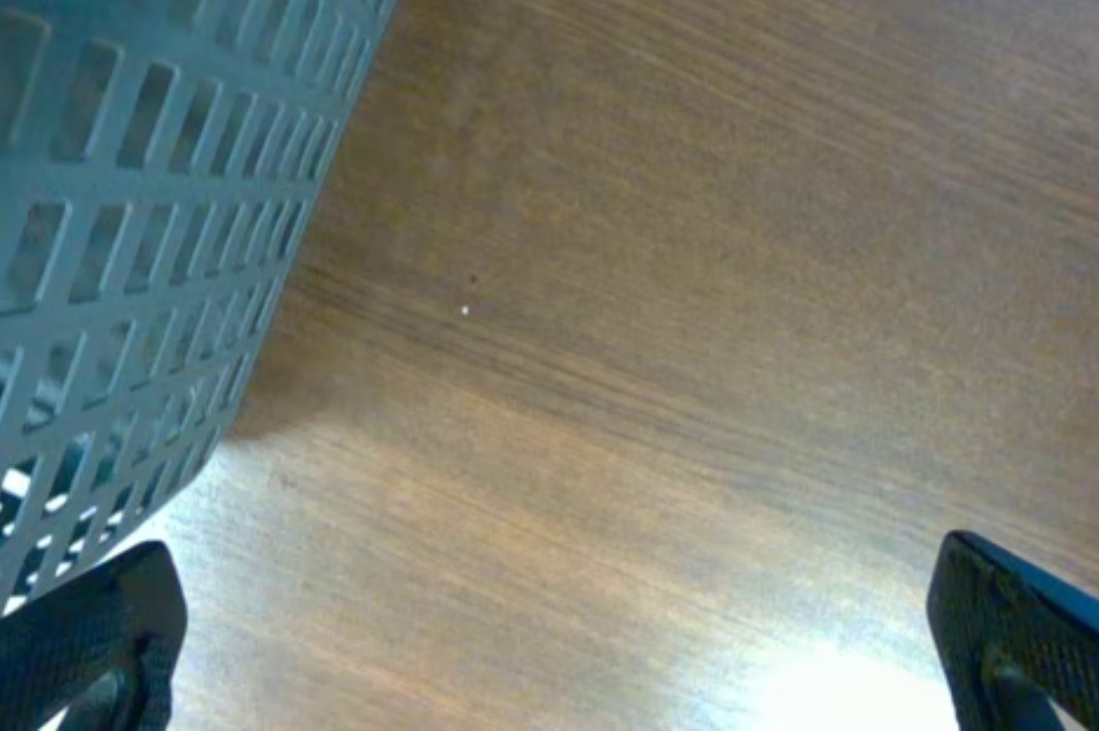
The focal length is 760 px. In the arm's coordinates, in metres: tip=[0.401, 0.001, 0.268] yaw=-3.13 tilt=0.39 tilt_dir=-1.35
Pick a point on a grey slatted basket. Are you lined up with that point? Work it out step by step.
Grey slatted basket: pixel (94, 48)
Going straight down, the gripper lands at: (607, 337)
Gap right in the picture ~ -0.101 m
Gap up in the picture ~ 0.081 m
Picture right, in the arm's axes = (cos(yaw), sin(yaw)) = (cos(-3.13), sin(-3.13)) = (-1.000, -0.012)
Picture up, in the arm's axes = (-sin(yaw), cos(yaw)) = (0.012, -1.000)
Move = gap right * picture right + gap up * picture up = -0.101 * (-1.000, -0.012) + 0.081 * (0.012, -1.000) = (0.102, -0.080) m
New position = tip + move = (0.401, 0.001) + (0.102, -0.080) = (0.503, -0.079) m
Distance to move = sqrt(0.102**2 + (-0.080)**2) = 0.130 m
Lined up (within 0.02 m)? 0.130 >= 0.02, so no
